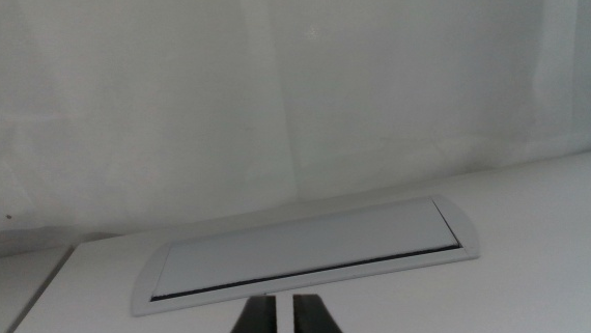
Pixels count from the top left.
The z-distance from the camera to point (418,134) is 22 inches.
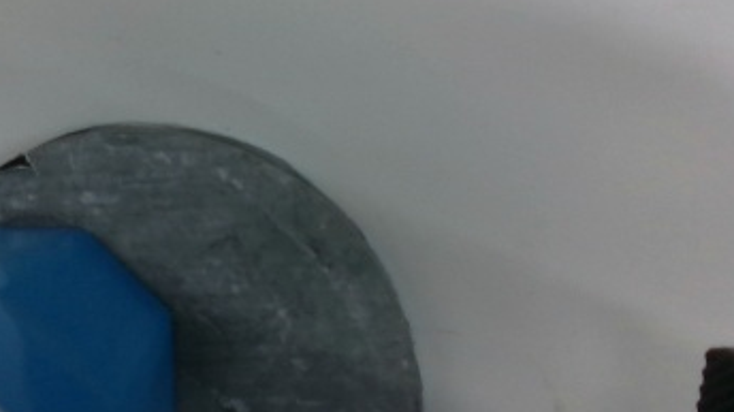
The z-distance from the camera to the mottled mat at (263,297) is 6 inches.
